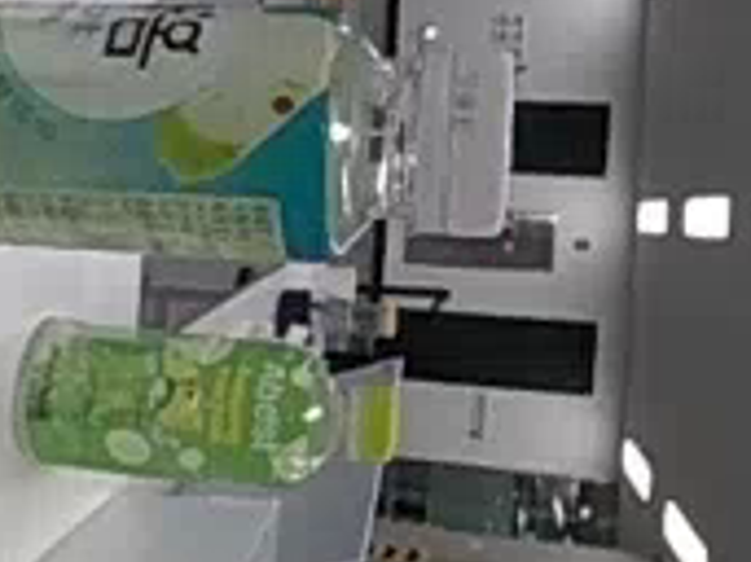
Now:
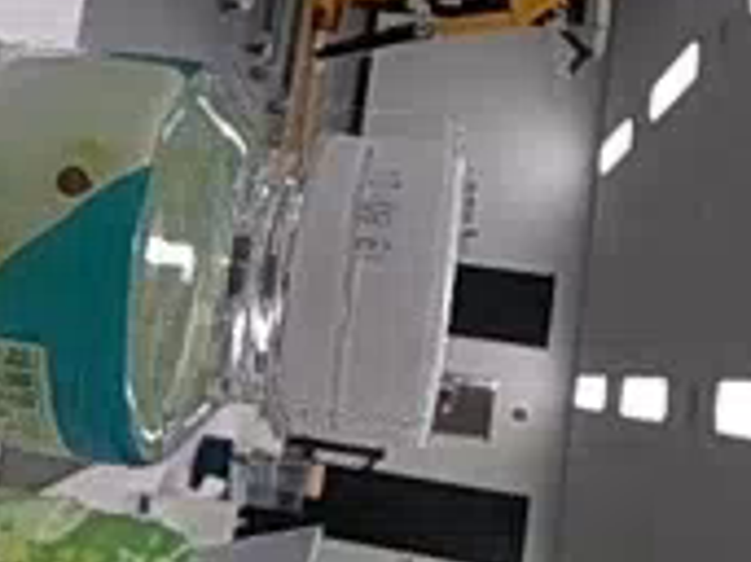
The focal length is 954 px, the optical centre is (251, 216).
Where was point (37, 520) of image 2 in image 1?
[198, 349]
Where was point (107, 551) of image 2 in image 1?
[255, 365]
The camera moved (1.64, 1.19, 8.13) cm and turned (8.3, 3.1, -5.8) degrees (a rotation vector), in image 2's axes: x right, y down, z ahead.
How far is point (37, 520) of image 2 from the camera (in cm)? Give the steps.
Same point in image 1: (198, 349)
Lens distortion: small
Corrected for the turn = (198, 349) rotated by (-8.3, -3.1, 5.8) degrees = (123, 486)
Shift in x = 123 - 37 = 86 px
Pixels from centre = 123 - 251 = -128 px
Depth = (focal length * move right - pixels from centre * move ahead) / shift = (954 * 1.64 - (-128) * 8.13) / 86 = (1564.56 - (-1040.64)) / 86 = 2605.2 / 86 = 30.3 cm
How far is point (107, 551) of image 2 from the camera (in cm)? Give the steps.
Same point in image 1: (255, 365)
Lens distortion: small
Corrected for the turn = (255, 365) rotated by (-8.3, -3.1, 5.8) degrees = (180, 508)
Shift in x = 180 - 107 = 73 px
Pixels from centre = 180 - 251 = -71 px
Depth = (focal length * move right - pixels from centre * move ahead) / shift = (954 * 1.64 - (-71) * 8.13) / 73 = (1564.56 - (-577.23)) / 73 = 2141.79 / 73 = 29.3 cm
